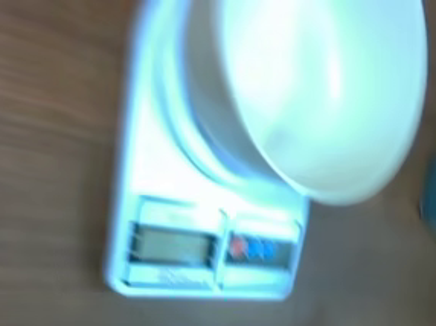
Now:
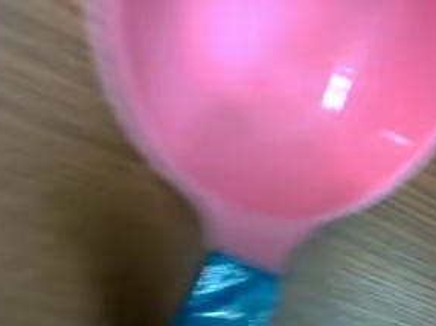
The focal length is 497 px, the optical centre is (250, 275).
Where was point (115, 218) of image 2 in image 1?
out of view
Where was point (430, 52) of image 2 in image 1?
out of view
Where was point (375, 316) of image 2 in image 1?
out of view
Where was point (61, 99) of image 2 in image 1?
out of view
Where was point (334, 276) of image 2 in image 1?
out of view
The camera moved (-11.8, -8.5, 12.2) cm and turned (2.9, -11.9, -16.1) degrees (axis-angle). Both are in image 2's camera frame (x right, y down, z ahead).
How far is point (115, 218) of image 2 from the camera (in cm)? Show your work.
Match in image 1: out of view, so can't triangulate
Estimated depth: about 11.3 cm
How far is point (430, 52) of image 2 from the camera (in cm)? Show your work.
Match in image 1: out of view, so can't triangulate
Estimated depth: about 10.1 cm
